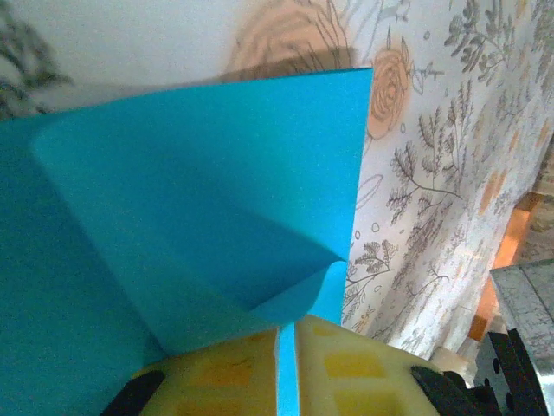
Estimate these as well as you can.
Quick check: how far is the paper seen at <200, 200> from point <161, 314>? Reply in plain English.
2.2 centimeters

Give me the difference in range between point <290, 236> and the paper seen at <200, 200>, the first being farther. Reply in plain English.
Roughly 2.1 centimeters.

Which one is deeper in the image, point <209, 380> or point <398, 280>? Reply in plain English.
Looks like point <398, 280>.

how far between point <196, 170> and point <398, 280>
Reply in plain English.
Roughly 14.0 centimeters.

What distance separates point <161, 314> from the camera? Reply in plain English.
Maybe 6.2 centimeters.

In this picture, how far from the camera is point <386, 286>? Reply in plain English.
Around 15.8 centimeters.

